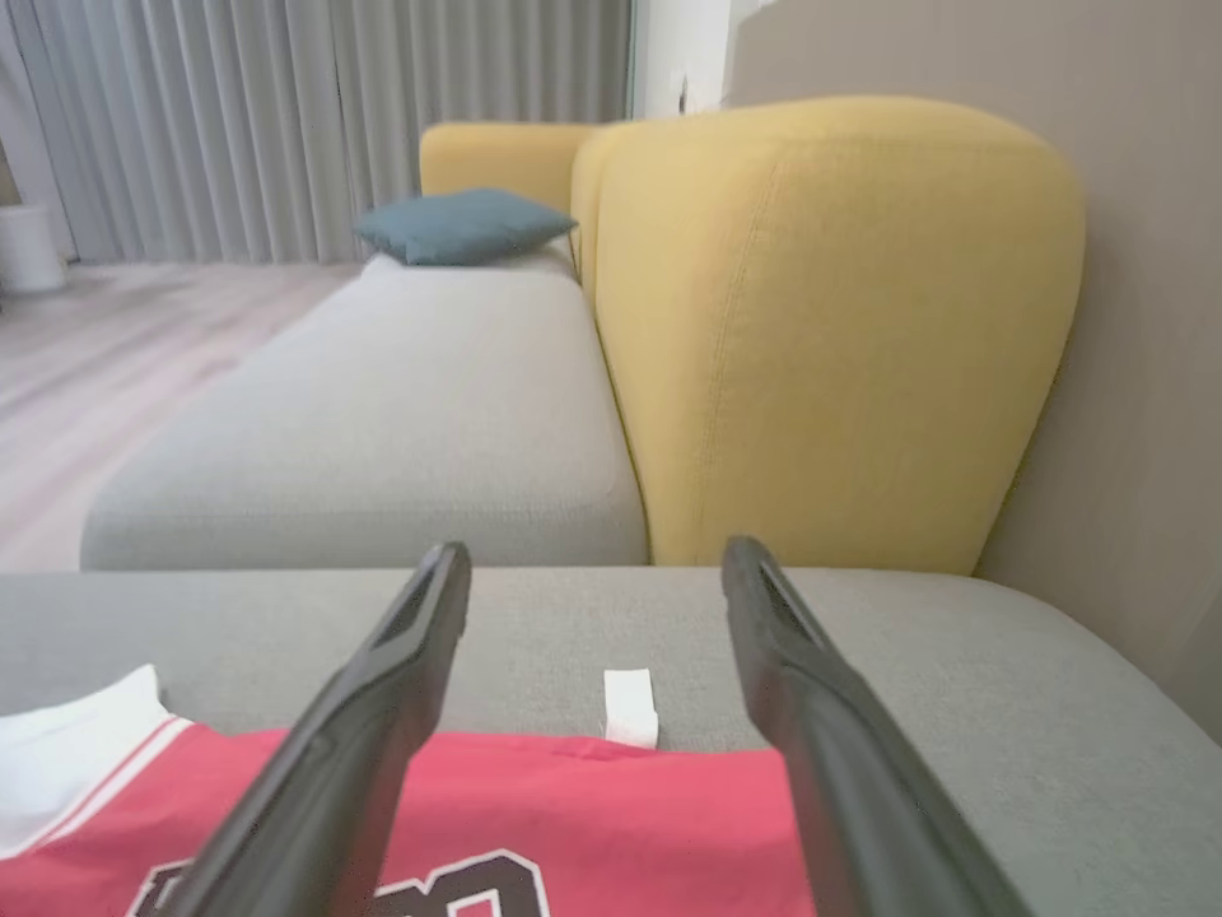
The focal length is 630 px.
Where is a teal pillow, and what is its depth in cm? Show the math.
Location: (469, 227)
Edge pixels: (370, 242), (565, 214)
Size in pixels = √((565 − 370)² + (242 − 214)²) = 197 px
True size ≈ 51.4 cm
Distance = focal length × true size / size in pixels = 630 × 51.4 / 197 = 164.4 cm
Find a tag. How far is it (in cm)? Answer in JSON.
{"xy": [628, 685], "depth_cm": 34.6}
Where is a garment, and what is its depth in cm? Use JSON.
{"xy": [40, 813], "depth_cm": 26.8}
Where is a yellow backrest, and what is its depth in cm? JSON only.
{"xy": [831, 240], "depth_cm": 44.0}
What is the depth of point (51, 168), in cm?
313.1
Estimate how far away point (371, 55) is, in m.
3.015
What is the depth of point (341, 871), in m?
0.063
